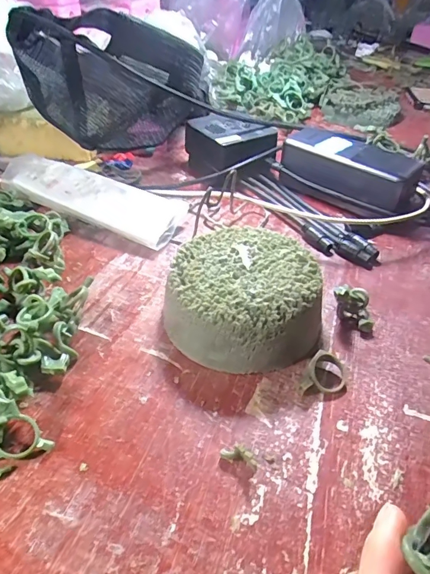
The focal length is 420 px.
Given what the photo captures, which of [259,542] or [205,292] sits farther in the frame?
[205,292]

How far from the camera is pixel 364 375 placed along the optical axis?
27.2 cm

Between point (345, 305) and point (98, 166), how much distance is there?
0.310 metres

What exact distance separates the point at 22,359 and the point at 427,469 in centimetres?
23.7

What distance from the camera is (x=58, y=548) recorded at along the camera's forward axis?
19.4cm

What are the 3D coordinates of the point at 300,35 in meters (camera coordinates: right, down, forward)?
(0.140, -0.412, 0.695)

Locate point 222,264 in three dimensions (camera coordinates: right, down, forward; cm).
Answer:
(0.5, -1.5, 28.2)

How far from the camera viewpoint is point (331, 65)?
671mm

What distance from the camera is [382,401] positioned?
258 millimetres

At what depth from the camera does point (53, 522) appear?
202 mm

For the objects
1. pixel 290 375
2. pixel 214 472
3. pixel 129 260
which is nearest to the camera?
pixel 214 472

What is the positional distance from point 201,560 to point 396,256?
28.6 centimetres

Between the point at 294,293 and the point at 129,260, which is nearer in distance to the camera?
the point at 294,293

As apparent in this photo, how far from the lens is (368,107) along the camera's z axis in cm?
57.3

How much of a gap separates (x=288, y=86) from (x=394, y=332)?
43.2cm

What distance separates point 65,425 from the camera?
0.241 metres

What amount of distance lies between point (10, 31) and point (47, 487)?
397 mm

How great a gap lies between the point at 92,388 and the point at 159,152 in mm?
337

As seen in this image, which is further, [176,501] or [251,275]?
[251,275]

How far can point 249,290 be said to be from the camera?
26.2cm

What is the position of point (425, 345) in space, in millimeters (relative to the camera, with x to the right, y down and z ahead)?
(145, 40, 292)

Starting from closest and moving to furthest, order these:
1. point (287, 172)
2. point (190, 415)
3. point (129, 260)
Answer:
point (190, 415), point (129, 260), point (287, 172)

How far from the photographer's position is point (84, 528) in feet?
0.660
